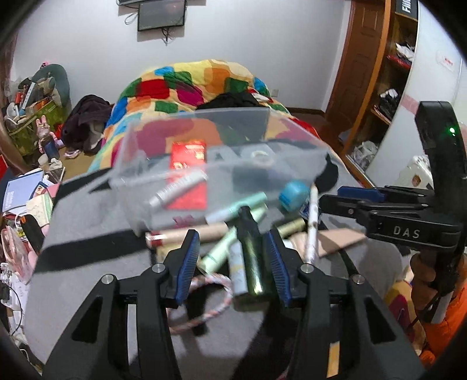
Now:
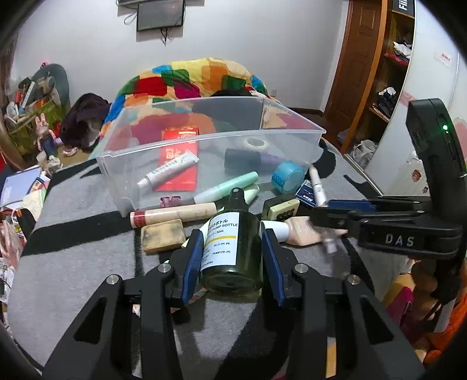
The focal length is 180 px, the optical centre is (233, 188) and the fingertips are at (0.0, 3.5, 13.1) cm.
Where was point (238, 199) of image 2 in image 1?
[247, 217]
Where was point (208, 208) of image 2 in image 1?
[220, 228]
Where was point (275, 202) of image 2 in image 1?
[282, 221]
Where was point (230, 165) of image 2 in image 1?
[238, 183]
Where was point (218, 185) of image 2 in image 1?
[228, 205]
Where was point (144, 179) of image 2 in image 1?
[155, 198]
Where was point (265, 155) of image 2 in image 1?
[272, 172]
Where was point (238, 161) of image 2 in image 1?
[247, 182]
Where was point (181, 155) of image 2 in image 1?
[190, 172]
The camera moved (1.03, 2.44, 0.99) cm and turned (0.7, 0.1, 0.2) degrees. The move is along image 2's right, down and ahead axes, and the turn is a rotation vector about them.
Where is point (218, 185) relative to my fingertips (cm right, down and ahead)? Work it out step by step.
Same point in image 1: (228, 205)
Lens distortion: small
With the camera's turn undone = (228, 205) rotated by (-0.7, -0.1, -0.2) degrees = (228, 207)
Parallax in y = 207 - 185 = 22 px
Pixels from centre = 207 - 188 = 19 px
Depth = (focal length * move down - pixels from centre * move ahead) / parallax = (180 * 2.44 - 19 * 0.99) / 22 = (439.2 - 18.81) / 22 = 420.39 / 22 = 19.1 cm
Right of the camera = (x - centre x) * depth / focal length = (218 - 233) * 19.1 / 180 = -1.6 cm
Down from the camera = (y - centre y) * depth / focal length = (185 - 188) * 19.1 / 180 = -0.3 cm
From the fingertips = (right, down, depth) - fingertips = (-1.6, -0.3, 19.1) - (0.0, 3.5, 13.1) = (-1.6, -3.8, 6.0) cm
Would closing now pinch that exact spot? no
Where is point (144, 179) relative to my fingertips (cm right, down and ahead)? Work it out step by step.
Same point in image 1: (155, 198)
Lens distortion: too large to triangulate
Depth by eye ≈ 15.5 cm
Right of the camera ≈ -8.4 cm
Down from the camera ≈ -0.9 cm
From the fingertips = (right, down, depth) - fingertips = (-8.4, -0.9, 15.5) - (0.0, 3.5, 13.1) = (-8.4, -4.4, 2.4) cm
Would closing now pinch that exact spot? no
